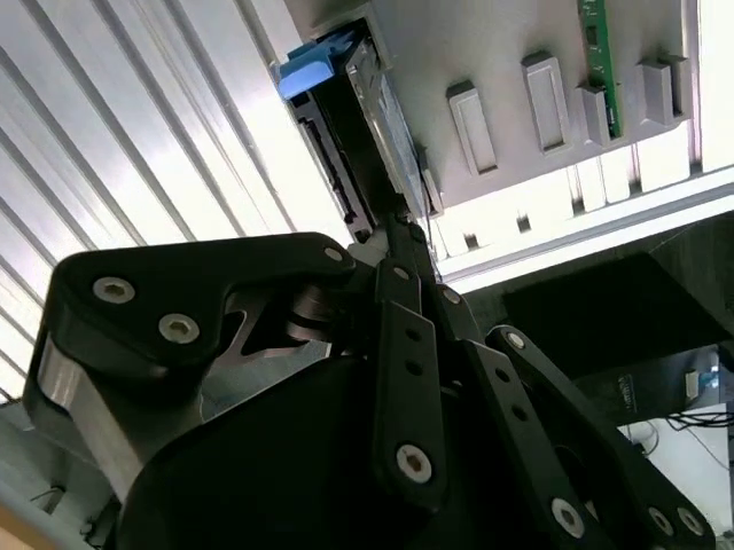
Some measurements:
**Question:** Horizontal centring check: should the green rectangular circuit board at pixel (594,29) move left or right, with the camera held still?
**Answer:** left

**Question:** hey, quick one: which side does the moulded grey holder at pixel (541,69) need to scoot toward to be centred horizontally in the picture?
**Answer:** left

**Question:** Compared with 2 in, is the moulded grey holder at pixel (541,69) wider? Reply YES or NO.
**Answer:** NO

